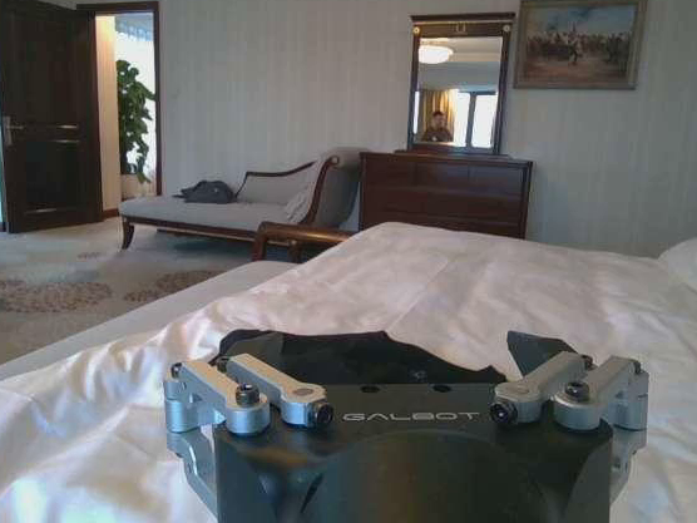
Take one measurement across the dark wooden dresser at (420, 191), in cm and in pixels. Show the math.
Actual size ≈ 107.1 cm
Edges: (362, 188), (528, 197)
Size in the image = √((528 - 362)² + (197 - 188)²) = 166 px
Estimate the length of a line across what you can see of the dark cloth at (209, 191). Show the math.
Actual size ≈ 43.3 cm
Edges: (181, 191), (233, 191)
Size in the image = 233 - 181 = 52 px
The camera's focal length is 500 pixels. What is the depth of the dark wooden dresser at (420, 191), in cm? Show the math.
Distance = focal length · actual size / size in the image = 500 · 107.1 / 166 = 322.6 cm
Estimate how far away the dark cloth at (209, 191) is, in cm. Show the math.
Distance = focal length · actual size / size in the image = 500 · 43.3 / 52 = 416.3 cm
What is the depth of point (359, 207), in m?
3.57
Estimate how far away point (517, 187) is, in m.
3.04
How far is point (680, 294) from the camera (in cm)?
115.7
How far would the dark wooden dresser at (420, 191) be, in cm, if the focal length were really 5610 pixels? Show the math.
Distance = focal length · actual size / size in the image = 5610 · 107.1 / 166 = 3619.5 cm
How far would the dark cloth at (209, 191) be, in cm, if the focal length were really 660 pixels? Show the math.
Distance = focal length · actual size / size in the image = 660 · 43.3 / 52 = 549.6 cm
